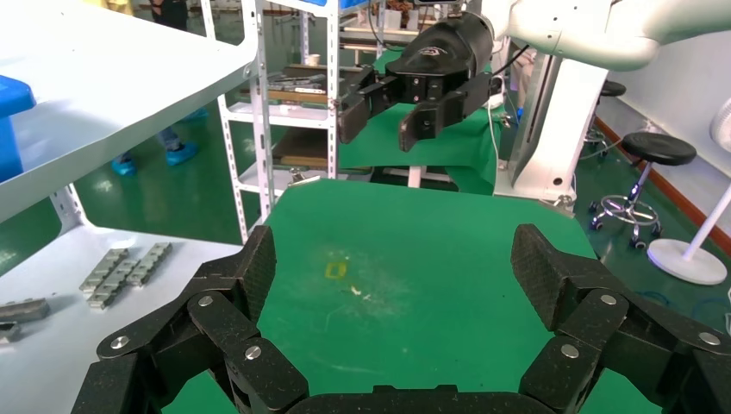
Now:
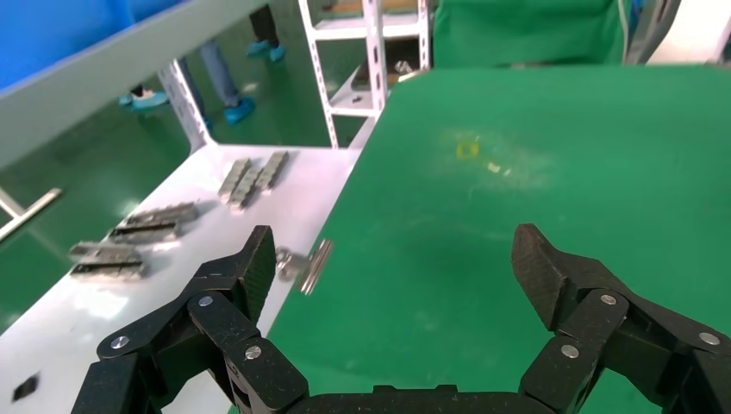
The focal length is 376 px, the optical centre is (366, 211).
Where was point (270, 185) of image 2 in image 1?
[143, 282]
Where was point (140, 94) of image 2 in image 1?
hidden
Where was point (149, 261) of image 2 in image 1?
out of view
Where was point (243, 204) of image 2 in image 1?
[107, 303]
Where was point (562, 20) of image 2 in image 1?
[449, 136]
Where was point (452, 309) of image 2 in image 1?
out of view
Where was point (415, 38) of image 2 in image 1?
[325, 131]
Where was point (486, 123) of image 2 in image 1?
[359, 242]
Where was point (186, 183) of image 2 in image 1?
[43, 273]
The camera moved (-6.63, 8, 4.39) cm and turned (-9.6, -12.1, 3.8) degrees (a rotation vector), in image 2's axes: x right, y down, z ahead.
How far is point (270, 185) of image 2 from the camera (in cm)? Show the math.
Match in image 1: (143, 282)
Lens distortion: small
With the camera's turn undone = (143, 282) rotated by (9.6, 12.1, -3.8) degrees = (245, 225)
Shift in y = 225 - 185 = 40 px
Pixels from centre = 225 - 211 = 14 px
Depth = (focal length * move down - pixels from centre * move ahead) / shift = (376 * 8 - 14 * 4.39) / 40 = (3008 - 61.46) / 40 = 2946.54 / 40 = 73.7 cm
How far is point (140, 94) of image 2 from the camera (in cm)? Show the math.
Match in image 1: hidden, so can't triangulate
Depth: about 319.2 cm
